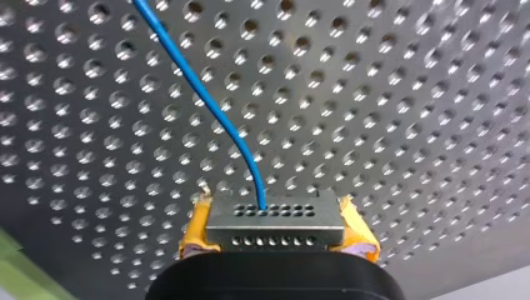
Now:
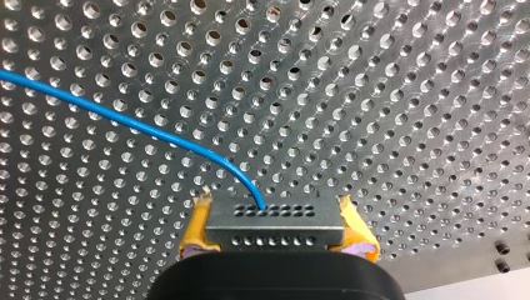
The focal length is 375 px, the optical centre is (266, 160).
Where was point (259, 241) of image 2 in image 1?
moved
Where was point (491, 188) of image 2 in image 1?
out of view
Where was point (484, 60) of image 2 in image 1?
out of view
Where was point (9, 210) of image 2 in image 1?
[148, 148]
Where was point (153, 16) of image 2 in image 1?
out of view
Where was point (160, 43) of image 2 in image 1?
out of view
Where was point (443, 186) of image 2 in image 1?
out of view
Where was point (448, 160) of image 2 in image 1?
out of view
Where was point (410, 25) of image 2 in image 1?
out of view
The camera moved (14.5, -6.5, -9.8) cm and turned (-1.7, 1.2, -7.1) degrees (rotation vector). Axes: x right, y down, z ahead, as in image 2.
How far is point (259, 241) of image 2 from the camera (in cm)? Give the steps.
Same point in image 1: it moved, so can't triangulate
Estimated depth ≈ 11.2 cm
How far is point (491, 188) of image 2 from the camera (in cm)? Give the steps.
Same point in image 1: out of view, so can't triangulate
Estimated depth ≈ 31.0 cm
